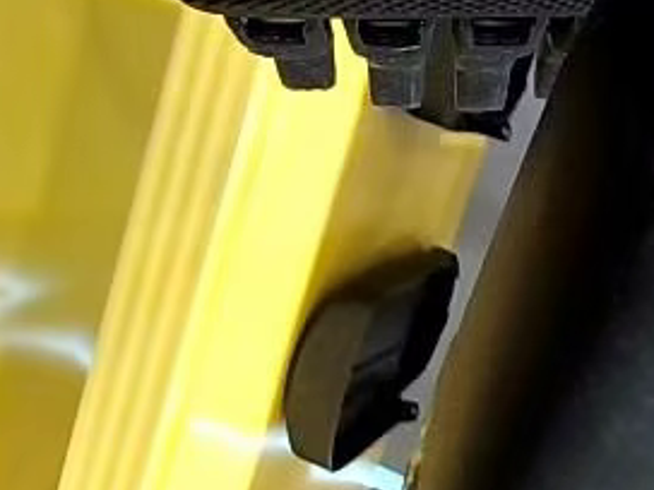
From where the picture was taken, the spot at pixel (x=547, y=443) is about 7 cm away.
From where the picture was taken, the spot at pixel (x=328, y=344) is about 44 cm away.
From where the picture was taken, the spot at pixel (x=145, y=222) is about 33 cm away.
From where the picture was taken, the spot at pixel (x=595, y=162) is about 6 cm away.
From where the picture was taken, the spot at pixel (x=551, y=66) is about 12 cm away.
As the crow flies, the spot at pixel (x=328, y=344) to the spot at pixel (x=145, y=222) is 15 cm.
